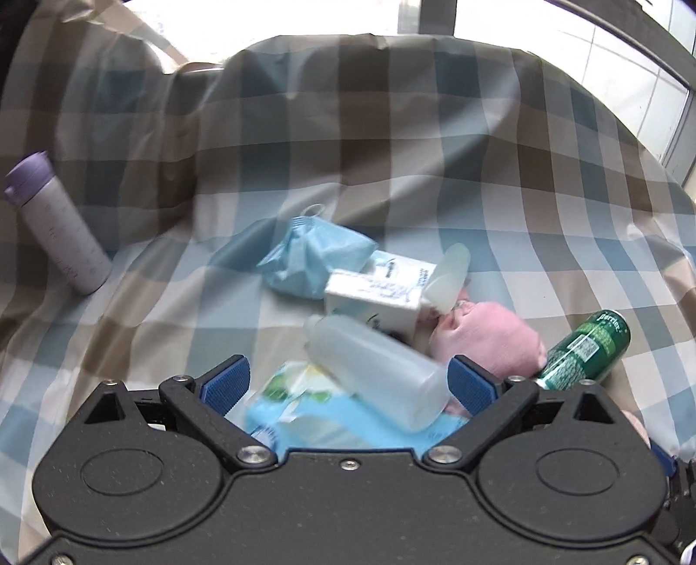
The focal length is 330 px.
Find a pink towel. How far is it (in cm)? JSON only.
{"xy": [484, 332], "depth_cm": 21.1}
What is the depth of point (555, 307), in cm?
29.4
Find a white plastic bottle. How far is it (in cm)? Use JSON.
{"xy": [404, 385], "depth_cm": 17.4}
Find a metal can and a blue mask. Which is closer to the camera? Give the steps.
Metal can: pixel (590, 350), depth ≈ 20.3 cm
Blue mask: pixel (315, 246), depth ≈ 28.3 cm
Depths: 20.3 < 28.3
Closer to the camera: metal can
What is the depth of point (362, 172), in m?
0.37
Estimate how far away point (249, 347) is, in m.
0.27
